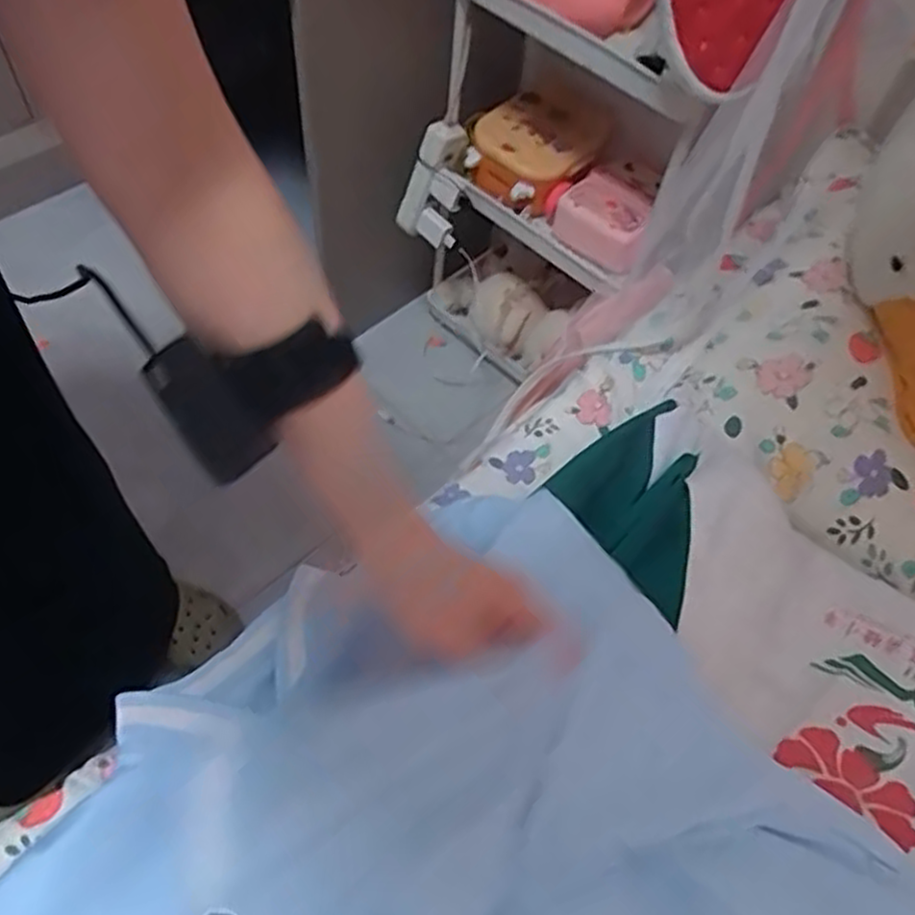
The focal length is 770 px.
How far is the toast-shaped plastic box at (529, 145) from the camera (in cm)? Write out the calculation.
Edges: (567, 90), (498, 199)
Actual size ≈ 18.2 cm
Size in pixels = sqrt((567 - 498)^2 + (199 - 90)^2) = 129 px
Distance = focal length * actual size / size in pixels = 770 * 18.2 / 129 = 108.6 cm
